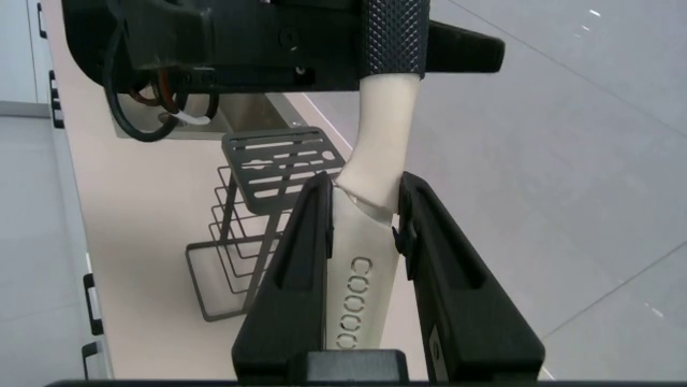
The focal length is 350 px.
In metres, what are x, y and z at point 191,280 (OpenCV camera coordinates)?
(-0.187, 0.109, 0.434)

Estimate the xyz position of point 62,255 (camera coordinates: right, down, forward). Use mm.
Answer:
(-935, 210, 1161)

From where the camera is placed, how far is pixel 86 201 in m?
0.462

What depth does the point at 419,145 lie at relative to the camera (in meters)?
0.793

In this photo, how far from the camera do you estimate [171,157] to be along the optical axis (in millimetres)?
573

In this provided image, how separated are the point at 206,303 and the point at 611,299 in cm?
60.0

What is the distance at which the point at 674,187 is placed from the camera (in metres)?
0.476

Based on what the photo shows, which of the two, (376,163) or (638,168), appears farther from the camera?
(638,168)

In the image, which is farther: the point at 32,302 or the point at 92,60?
the point at 32,302

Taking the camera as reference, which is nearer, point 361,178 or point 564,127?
point 361,178

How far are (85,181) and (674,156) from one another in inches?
31.90

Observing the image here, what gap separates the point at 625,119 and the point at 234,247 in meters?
0.594

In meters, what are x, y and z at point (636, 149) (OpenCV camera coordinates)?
(0.426, -0.062, 0.503)

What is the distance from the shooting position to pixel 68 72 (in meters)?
0.636

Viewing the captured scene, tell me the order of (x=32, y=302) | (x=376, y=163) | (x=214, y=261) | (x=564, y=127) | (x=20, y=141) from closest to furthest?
(x=376, y=163) → (x=214, y=261) → (x=564, y=127) → (x=32, y=302) → (x=20, y=141)

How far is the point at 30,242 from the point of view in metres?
1.165

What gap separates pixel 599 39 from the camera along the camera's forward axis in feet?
1.708

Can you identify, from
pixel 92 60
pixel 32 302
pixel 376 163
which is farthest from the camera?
pixel 32 302

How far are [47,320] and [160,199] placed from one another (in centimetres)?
86.6

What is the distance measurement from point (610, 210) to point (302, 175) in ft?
1.613

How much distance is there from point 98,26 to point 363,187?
21.4 cm

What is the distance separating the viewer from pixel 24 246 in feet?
3.773

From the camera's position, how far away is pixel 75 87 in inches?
24.31
